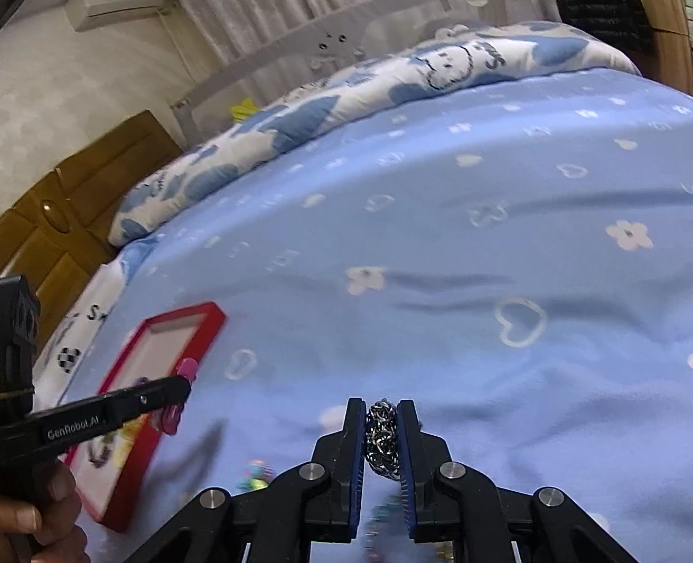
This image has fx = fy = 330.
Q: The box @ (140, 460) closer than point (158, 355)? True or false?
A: true
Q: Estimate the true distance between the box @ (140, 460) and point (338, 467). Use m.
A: 0.283 m
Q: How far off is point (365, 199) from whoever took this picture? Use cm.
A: 43.6 cm
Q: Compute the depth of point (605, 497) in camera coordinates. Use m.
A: 0.088 m
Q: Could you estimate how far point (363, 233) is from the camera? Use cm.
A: 37.0 cm
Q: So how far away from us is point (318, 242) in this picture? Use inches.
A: 15.9 in
